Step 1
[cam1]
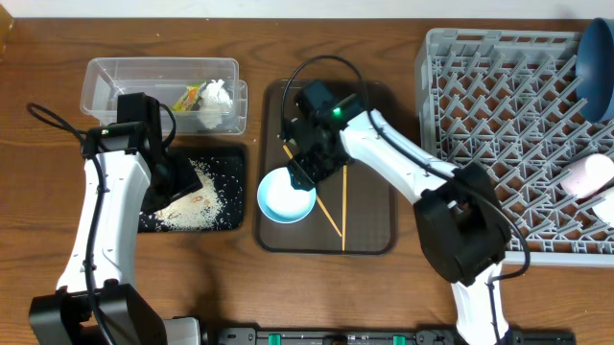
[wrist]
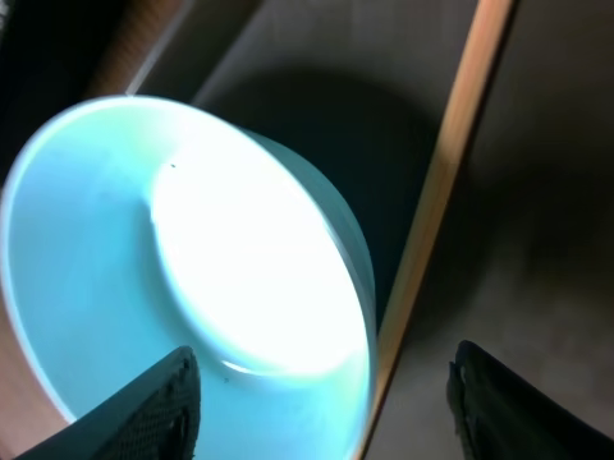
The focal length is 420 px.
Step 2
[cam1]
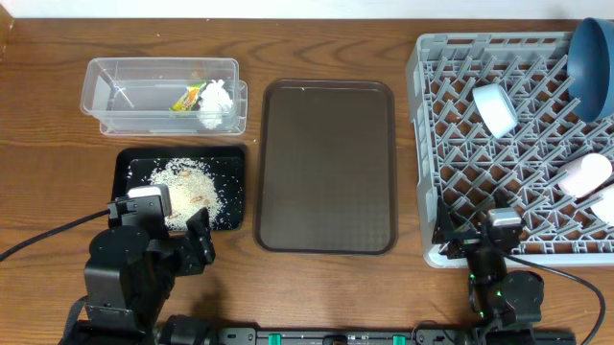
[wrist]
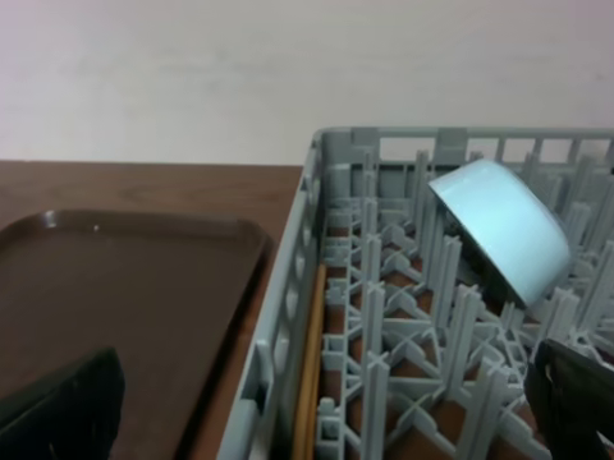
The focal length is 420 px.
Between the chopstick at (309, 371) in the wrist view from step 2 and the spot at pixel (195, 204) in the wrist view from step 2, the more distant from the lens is the spot at pixel (195, 204) in the wrist view from step 2.
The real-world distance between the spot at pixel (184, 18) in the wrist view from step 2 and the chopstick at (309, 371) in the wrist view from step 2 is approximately 47.9 cm.
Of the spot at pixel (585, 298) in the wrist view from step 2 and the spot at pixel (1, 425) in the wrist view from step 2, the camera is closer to the spot at pixel (1, 425) in the wrist view from step 2.
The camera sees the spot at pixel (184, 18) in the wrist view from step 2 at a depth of 53.8 cm.
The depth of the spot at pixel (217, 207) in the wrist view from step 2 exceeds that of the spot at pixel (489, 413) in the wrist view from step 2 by 30.6 cm.
